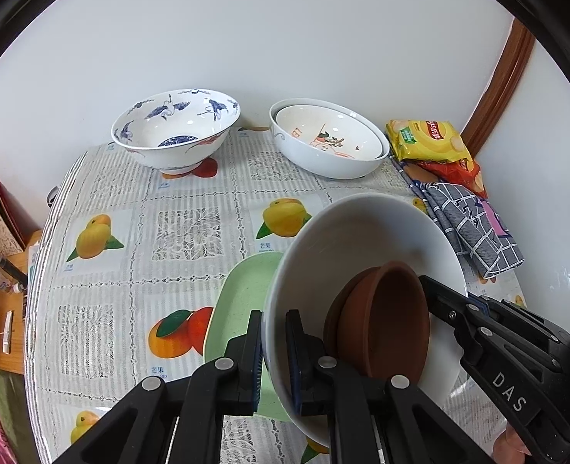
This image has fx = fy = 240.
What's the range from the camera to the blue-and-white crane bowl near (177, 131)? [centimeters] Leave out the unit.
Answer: 33.4
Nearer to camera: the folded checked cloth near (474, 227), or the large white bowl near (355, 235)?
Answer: large white bowl
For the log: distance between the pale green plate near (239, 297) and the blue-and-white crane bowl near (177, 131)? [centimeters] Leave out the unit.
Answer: 29.2
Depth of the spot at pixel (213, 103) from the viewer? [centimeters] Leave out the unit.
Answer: 32.2
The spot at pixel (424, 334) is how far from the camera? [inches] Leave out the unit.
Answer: 4.1
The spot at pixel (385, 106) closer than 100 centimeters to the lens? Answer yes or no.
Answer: yes
